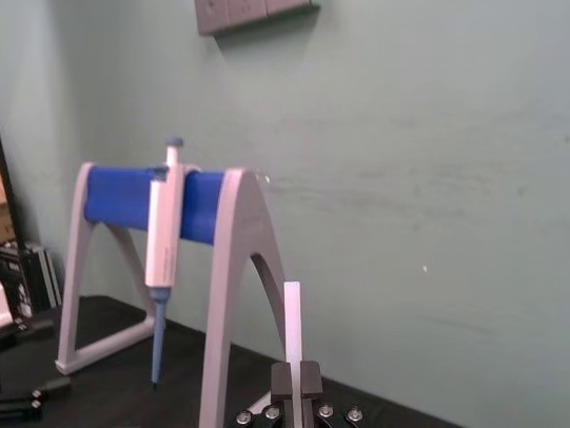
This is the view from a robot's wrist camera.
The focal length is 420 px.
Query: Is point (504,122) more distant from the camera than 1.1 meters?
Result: No.
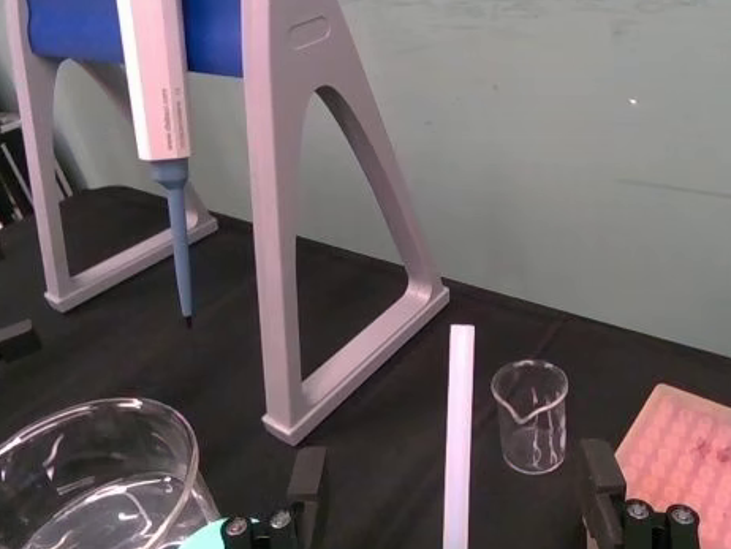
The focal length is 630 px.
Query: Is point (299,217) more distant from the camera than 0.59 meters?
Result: Yes.
